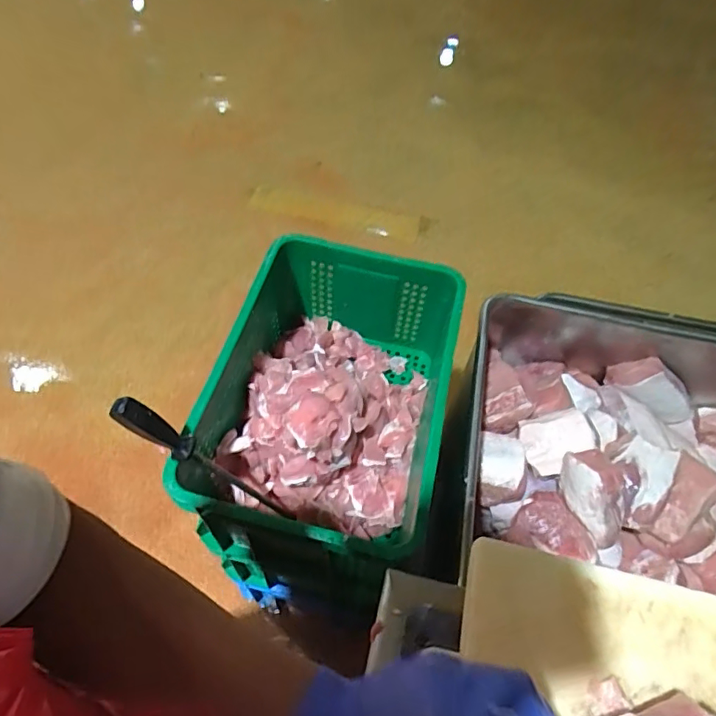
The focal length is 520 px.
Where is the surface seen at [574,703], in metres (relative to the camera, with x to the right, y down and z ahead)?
(0.149, 0.239, 0.356)

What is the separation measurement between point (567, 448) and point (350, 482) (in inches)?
15.73

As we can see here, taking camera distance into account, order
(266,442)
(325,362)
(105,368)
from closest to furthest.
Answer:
(266,442) → (325,362) → (105,368)

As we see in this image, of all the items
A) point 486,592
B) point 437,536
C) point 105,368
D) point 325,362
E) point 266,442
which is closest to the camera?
point 486,592

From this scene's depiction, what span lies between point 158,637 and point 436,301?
79.0cm

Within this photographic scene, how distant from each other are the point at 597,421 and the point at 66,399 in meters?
1.634

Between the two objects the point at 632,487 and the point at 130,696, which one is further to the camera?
the point at 632,487

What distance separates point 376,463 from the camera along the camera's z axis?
2.969ft

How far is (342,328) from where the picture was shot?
1125mm

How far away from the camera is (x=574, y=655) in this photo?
374 mm

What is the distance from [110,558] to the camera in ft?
1.111

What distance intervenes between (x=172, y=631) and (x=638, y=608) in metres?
0.343

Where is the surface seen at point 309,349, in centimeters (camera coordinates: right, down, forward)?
(-10.2, -1.8, 107.2)

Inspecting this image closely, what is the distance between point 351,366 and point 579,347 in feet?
1.661

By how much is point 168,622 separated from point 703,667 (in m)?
0.382

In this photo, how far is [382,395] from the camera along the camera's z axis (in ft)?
3.314

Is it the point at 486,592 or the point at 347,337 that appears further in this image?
the point at 347,337

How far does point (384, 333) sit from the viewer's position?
1.139m

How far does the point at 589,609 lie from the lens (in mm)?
390

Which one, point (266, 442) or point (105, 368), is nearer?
point (266, 442)

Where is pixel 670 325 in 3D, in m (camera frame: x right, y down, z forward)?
(0.623, -0.065, 1.026)

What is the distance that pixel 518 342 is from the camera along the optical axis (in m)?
1.148

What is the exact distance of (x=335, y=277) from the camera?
1040 mm
